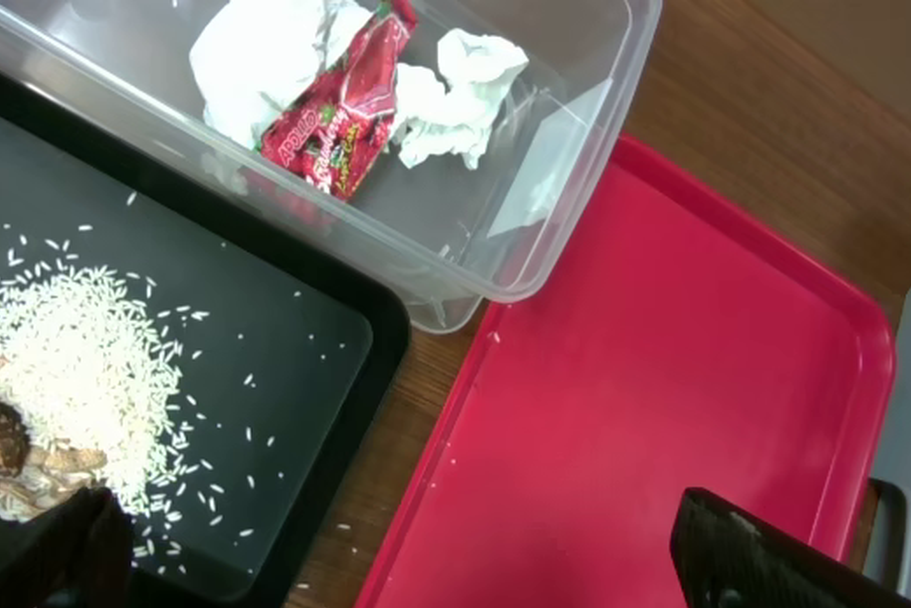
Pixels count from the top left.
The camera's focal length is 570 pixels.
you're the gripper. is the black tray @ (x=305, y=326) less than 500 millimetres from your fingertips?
Yes.
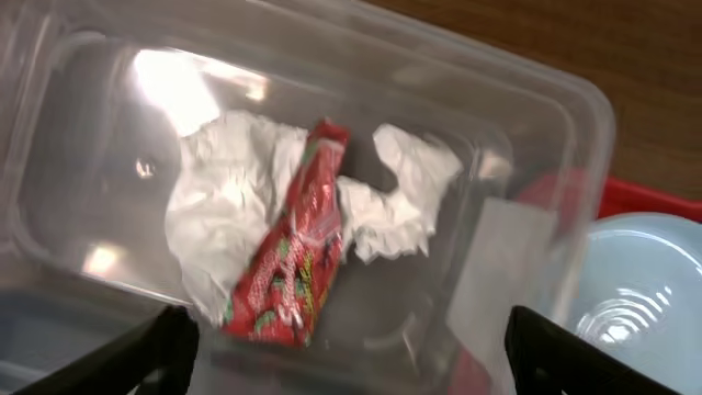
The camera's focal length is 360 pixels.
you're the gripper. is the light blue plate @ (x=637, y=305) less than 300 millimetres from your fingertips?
Yes.
